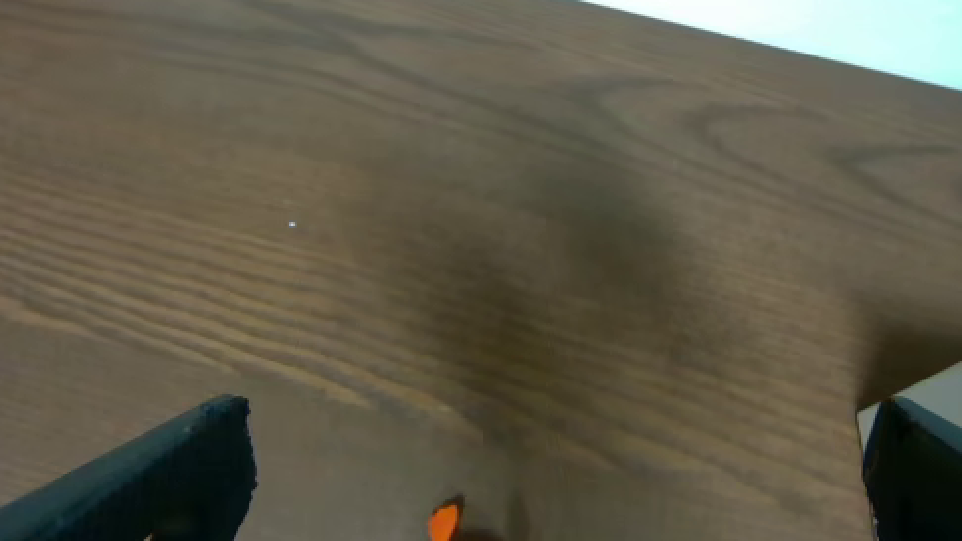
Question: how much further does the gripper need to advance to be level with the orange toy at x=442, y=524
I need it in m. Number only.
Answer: 0.142

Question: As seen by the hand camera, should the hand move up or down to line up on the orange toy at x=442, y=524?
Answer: down

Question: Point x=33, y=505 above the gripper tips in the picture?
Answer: no

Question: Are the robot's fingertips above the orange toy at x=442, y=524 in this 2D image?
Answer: yes

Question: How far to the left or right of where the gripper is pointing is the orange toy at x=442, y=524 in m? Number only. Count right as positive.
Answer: -0.054

